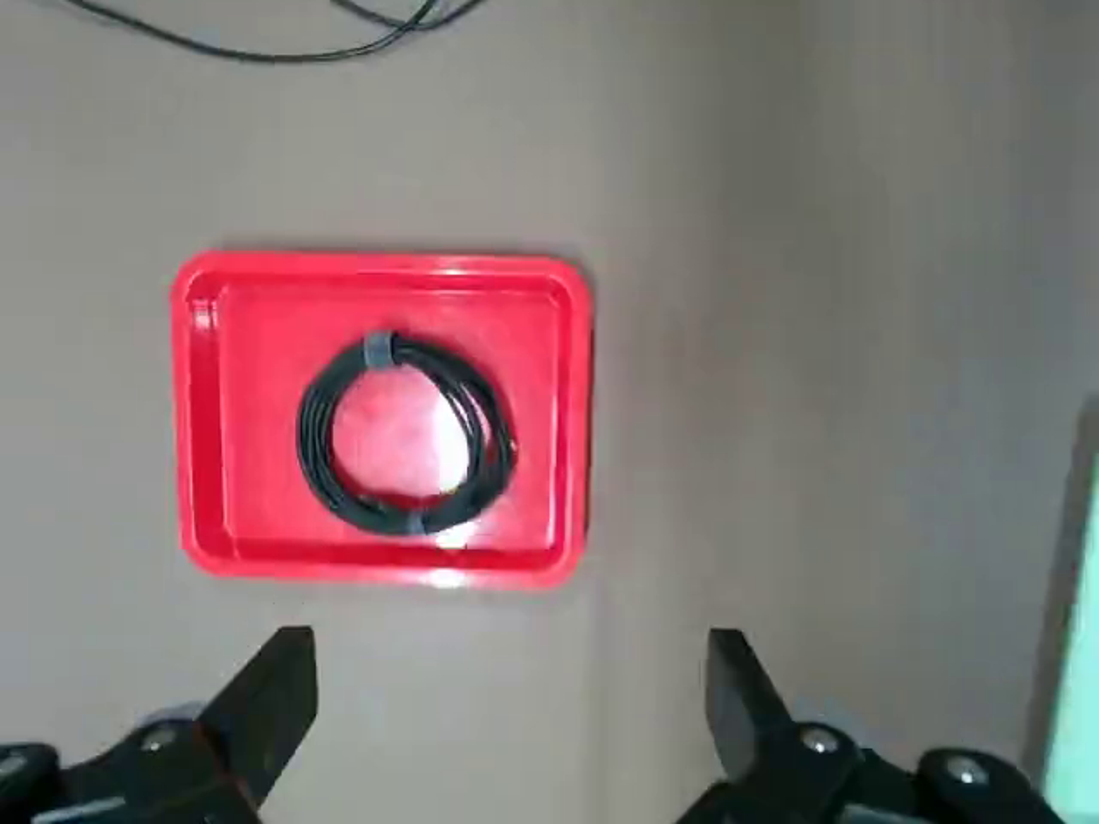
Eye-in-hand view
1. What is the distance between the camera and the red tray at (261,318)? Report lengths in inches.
22.0
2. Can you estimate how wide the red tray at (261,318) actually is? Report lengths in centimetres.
33.7
